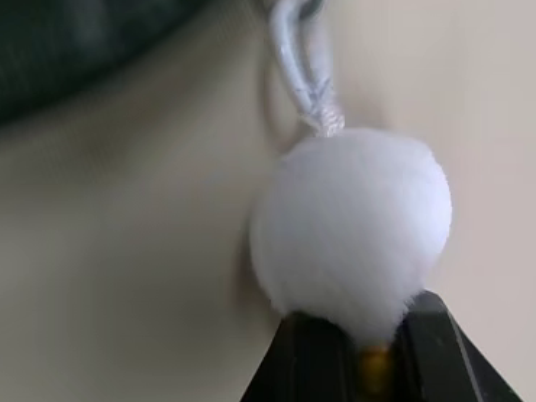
**depth from camera for the white pompom
No need to be exact. Reply in plain English.**
Depth: 77 mm.

**To grasp the white pompom, what opening width is needed? No need to be exact. Reply in plain English.**
Just about 27 mm.

